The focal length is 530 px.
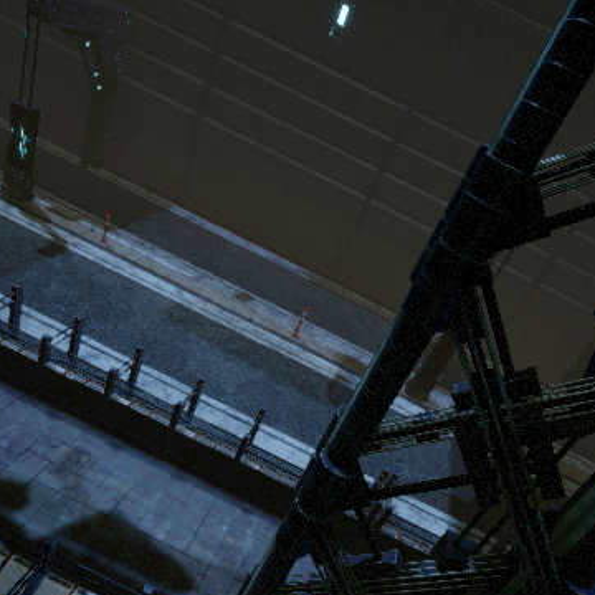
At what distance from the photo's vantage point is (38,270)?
497 inches

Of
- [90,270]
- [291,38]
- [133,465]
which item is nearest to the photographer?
[133,465]

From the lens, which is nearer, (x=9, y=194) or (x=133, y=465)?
(x=133, y=465)

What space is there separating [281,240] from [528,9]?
959 cm

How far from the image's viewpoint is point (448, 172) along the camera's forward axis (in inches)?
638

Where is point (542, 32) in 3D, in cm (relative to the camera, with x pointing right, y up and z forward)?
(651, 689, 1443)

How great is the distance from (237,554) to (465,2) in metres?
14.6

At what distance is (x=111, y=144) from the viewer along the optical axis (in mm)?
19185

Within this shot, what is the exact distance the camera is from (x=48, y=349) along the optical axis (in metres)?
8.88

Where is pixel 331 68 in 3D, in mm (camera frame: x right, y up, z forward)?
(1074, 6705, 16608)

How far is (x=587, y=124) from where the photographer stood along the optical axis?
15.0m

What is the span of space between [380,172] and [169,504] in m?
12.4

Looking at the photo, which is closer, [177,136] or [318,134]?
[318,134]

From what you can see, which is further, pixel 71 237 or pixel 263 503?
pixel 71 237

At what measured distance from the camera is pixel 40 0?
13.1 meters

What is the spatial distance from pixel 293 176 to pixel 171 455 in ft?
36.2

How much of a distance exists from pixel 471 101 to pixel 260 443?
38.0 feet

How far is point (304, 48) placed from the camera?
53.9 ft

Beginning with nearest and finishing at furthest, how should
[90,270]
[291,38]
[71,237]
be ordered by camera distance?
[90,270] < [71,237] < [291,38]

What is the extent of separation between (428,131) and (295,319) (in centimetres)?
683

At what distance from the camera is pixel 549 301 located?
54.5 ft

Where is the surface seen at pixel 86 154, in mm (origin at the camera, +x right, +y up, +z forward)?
(-6885, 4577, 18568)

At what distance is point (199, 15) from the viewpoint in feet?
55.0
